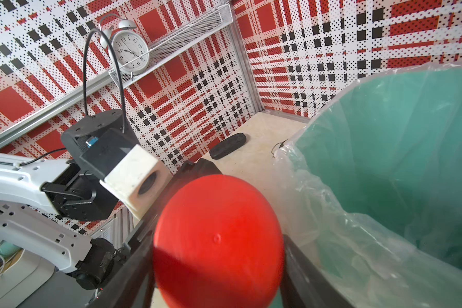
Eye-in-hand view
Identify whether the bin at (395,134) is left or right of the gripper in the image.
right
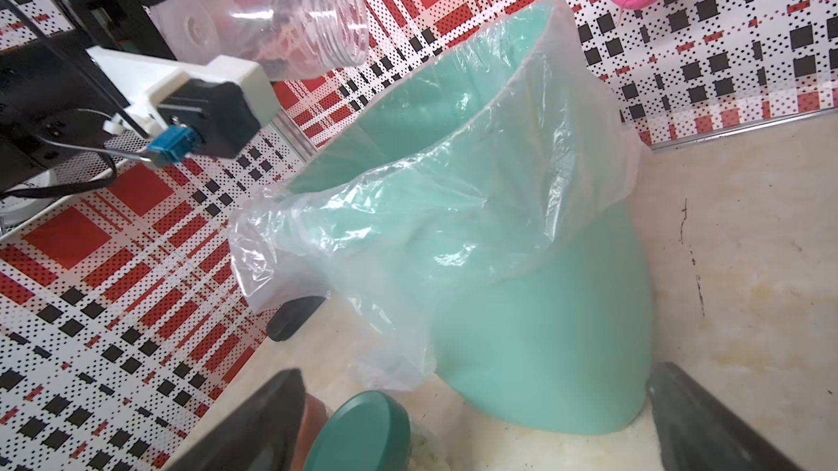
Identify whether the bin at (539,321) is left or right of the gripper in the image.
right
